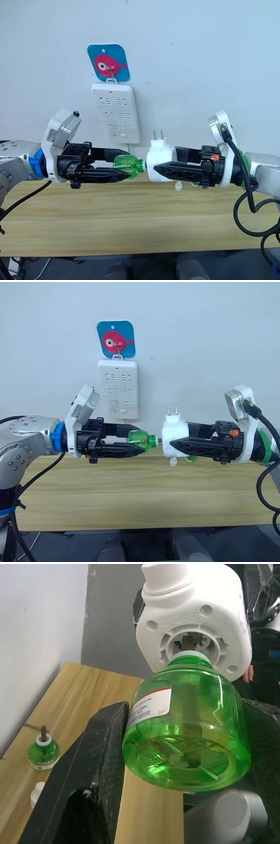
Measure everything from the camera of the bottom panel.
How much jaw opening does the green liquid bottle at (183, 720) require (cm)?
The width of the green liquid bottle at (183, 720) is 4.2cm.
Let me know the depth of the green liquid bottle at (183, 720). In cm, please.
The green liquid bottle at (183, 720) is at a depth of 7.6cm.
